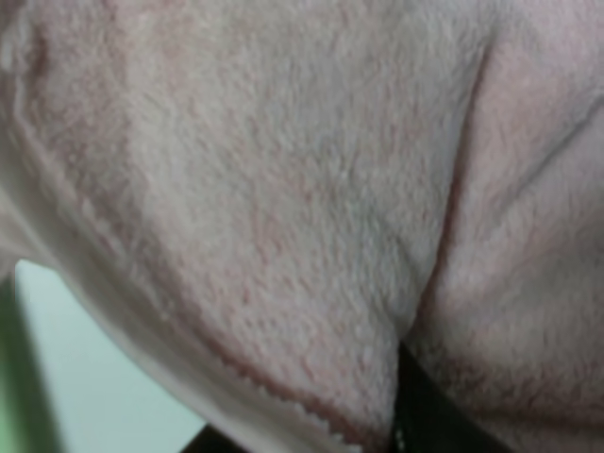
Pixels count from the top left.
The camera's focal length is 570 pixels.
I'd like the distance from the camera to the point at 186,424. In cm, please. 18.5 cm
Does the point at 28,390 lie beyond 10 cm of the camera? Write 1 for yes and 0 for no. 1
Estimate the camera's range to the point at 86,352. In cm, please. 18.3 cm
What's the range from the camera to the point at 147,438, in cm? 18.3 cm
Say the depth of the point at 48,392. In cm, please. 18.3 cm
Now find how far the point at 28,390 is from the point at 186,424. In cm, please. 5.1 cm
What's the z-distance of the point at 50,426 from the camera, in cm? 18.4 cm
